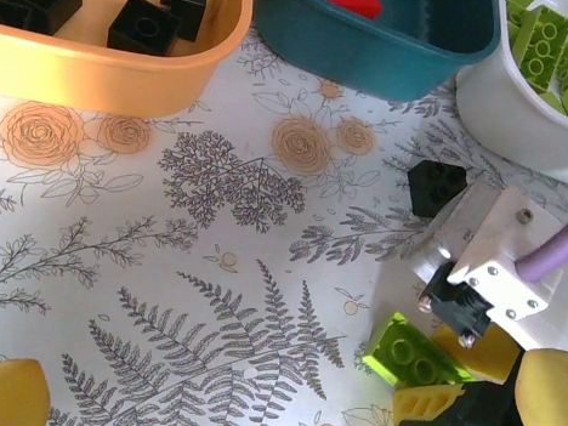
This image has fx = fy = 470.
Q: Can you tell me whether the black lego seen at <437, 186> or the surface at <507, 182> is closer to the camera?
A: the black lego seen at <437, 186>
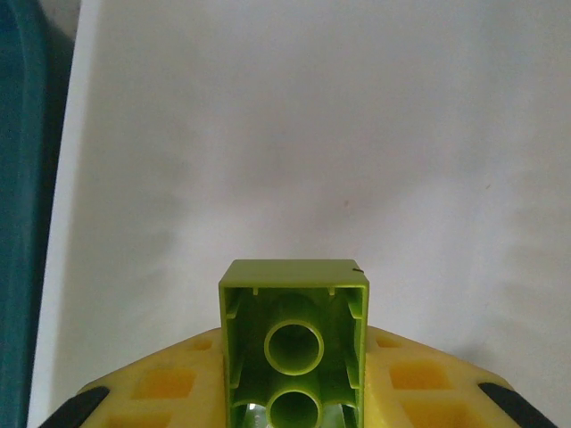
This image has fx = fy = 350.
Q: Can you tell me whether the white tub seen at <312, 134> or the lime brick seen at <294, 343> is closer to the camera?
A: the lime brick
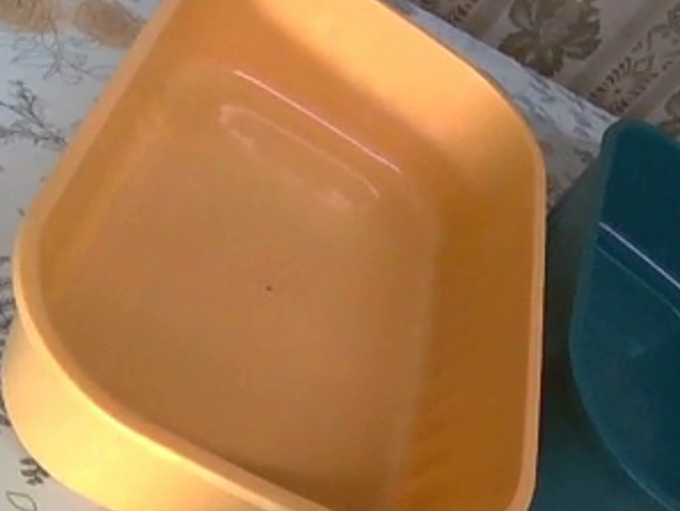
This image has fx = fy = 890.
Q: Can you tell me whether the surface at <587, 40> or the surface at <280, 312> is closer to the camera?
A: the surface at <280, 312>
